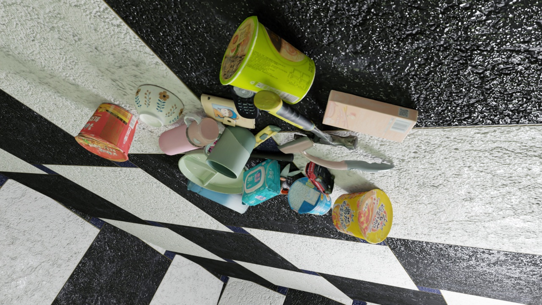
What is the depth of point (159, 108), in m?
0.859
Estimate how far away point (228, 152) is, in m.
0.866
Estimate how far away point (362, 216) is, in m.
0.975
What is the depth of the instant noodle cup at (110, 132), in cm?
101.9
